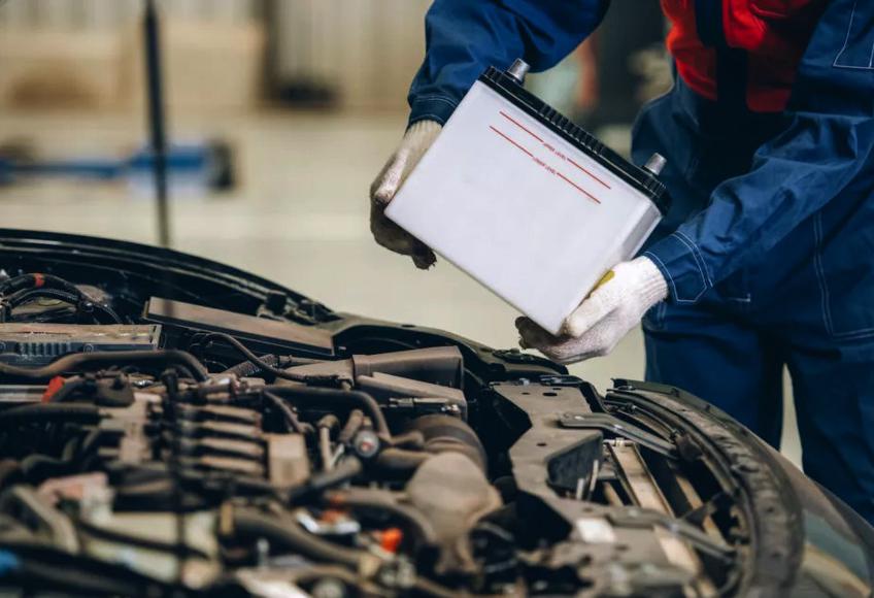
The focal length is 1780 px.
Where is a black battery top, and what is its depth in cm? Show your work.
Position in the image: (578, 137)
Opposite edges: (485, 71), (669, 201)
Size in the image = √((669 - 485)² + (201 - 71)²) = 225 px
Physical size ≈ 24.5 cm
Depth = focal length · physical size / size in the image = 1780 · 24.5 / 225 = 193.8 cm
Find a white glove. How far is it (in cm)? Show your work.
Position in the image: (601, 314)
Opposite edges: (540, 352), (662, 275)
Size in the image = √((662 - 540)² + (352 - 275)²) = 144 px
Physical size ≈ 16.0 cm
Depth = focal length · physical size / size in the image = 1780 · 16.0 / 144 = 197.8 cm
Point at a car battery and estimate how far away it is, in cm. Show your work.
Position in the image: (528, 199)
Opposite edges: (427, 152), (637, 251)
Size in the image = √((637 - 427)² + (251 - 152)²) = 232 px
Physical size ≈ 25.4 cm
Depth = focal length · physical size / size in the image = 1780 · 25.4 / 232 = 194.9 cm
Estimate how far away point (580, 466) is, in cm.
187.8
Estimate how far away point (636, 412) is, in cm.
206.0
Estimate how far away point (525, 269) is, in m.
1.938
